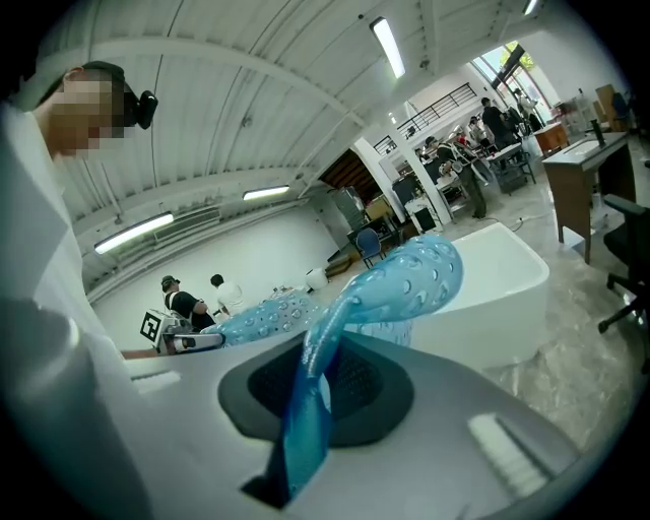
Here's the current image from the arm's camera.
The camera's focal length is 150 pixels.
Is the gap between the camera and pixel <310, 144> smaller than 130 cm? no
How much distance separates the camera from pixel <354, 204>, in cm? 391.6 cm
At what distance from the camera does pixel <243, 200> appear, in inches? 130.3 in
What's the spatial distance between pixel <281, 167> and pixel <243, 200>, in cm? 120.4 cm
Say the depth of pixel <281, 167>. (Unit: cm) 298.3 cm
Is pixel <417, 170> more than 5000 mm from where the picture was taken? no
